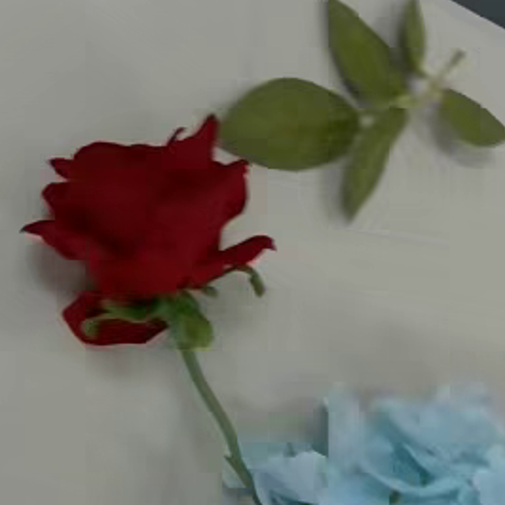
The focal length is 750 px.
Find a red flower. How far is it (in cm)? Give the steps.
Location: (131, 223)
Endpoints: (80, 259), (246, 183)
Size in pixels = sqrt((246 - 80)^2 + (259 - 183)^2) = 183 px
Real size ≈ 6.9 cm
Depth = focal length * real size / size in pixels = 750 * 6.9 / 183 = 28.3 cm
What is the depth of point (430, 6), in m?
0.395
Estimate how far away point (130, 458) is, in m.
0.326
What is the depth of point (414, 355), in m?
0.397
